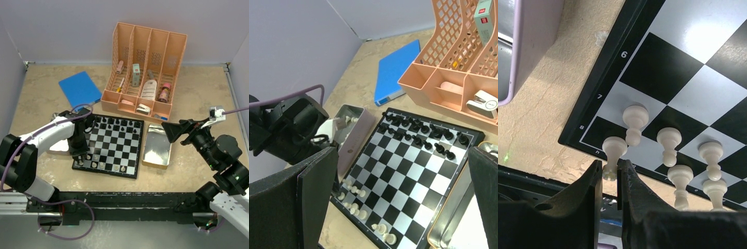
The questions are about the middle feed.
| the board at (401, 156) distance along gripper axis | 7.2 inches |
